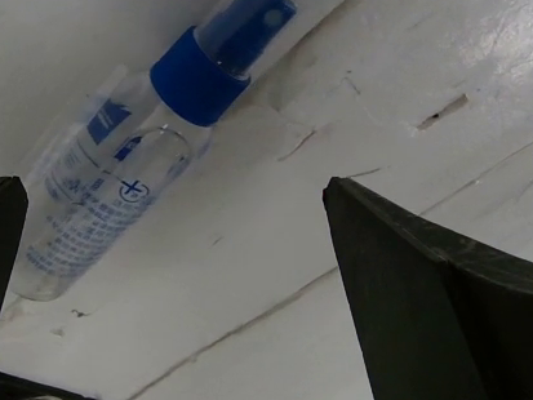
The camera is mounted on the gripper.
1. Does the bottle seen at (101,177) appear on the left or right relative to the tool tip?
Left, as far as I can tell.
